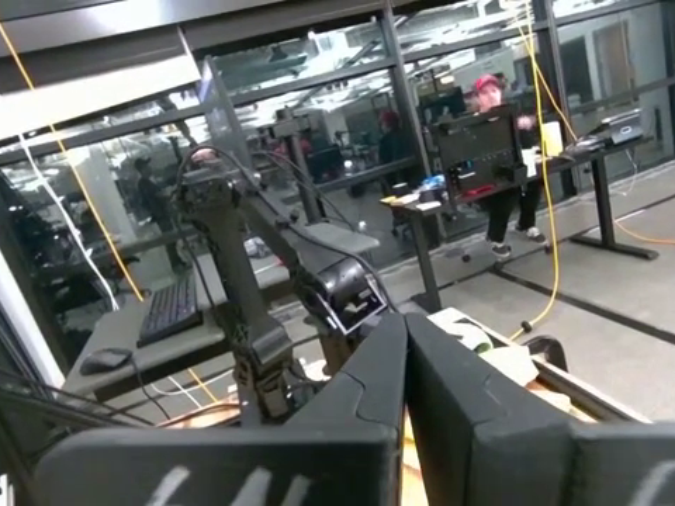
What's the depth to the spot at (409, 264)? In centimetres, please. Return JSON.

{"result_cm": 381}

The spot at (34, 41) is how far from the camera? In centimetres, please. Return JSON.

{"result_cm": 310}

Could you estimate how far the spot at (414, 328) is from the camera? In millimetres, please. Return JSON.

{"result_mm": 95}

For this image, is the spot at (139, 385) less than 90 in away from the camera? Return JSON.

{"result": true}

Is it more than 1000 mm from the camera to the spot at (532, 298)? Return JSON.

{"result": true}

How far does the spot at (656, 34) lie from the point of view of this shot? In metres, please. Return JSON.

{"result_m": 4.29}

